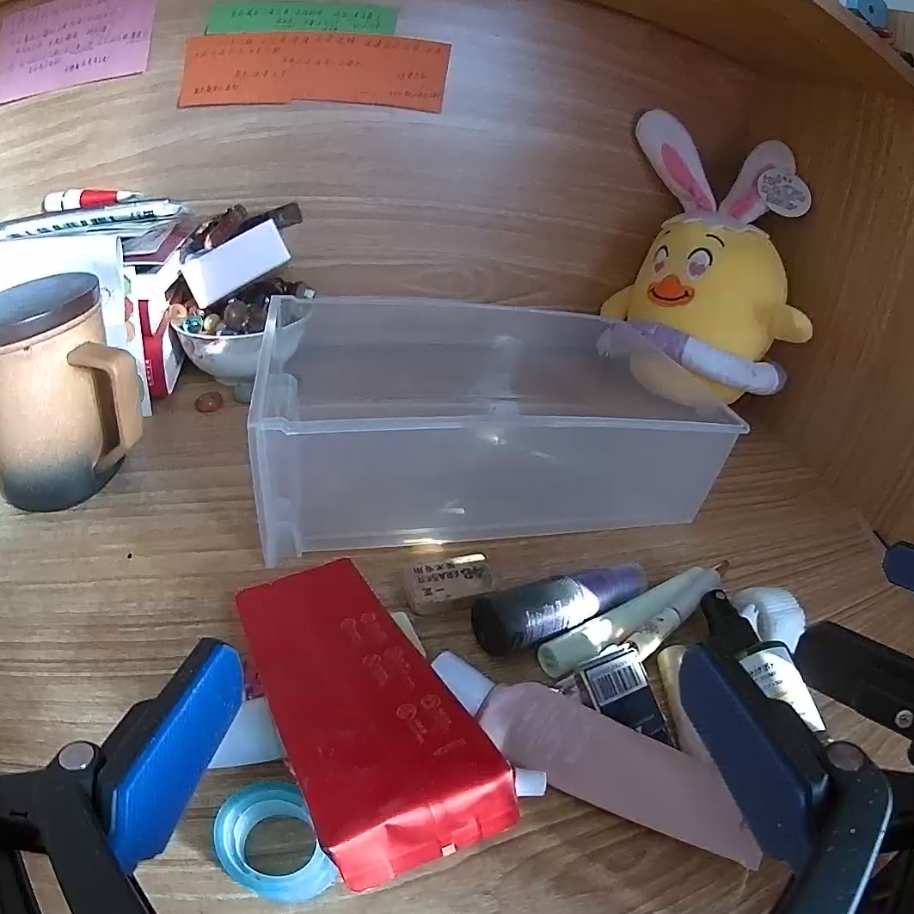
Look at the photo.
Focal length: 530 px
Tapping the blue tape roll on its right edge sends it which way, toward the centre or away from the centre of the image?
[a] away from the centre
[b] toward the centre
[a]
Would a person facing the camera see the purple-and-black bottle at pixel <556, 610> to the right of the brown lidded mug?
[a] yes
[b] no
[b]
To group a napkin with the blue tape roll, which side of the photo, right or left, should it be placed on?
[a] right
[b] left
[b]
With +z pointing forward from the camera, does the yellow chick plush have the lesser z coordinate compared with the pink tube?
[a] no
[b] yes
[a]
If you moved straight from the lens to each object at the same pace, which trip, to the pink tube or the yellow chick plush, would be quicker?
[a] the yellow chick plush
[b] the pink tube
[b]
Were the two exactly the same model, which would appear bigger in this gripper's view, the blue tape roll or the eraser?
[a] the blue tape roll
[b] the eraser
[a]
